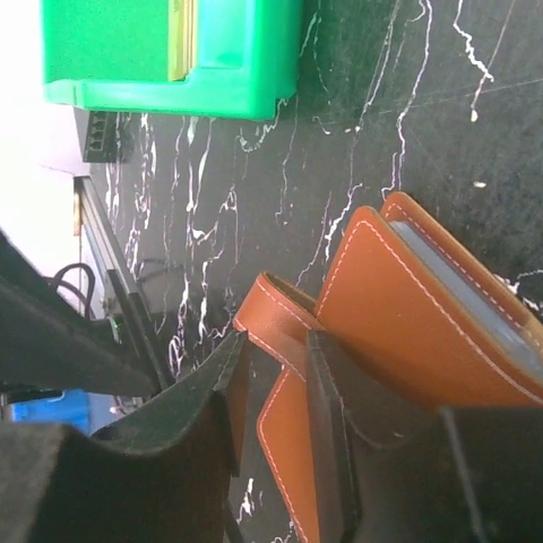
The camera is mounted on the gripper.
1. How close are the fingertips to the brown card holder @ (x=428, y=319), distance-wise?
1) 0.054 metres
2) 0.102 metres
1
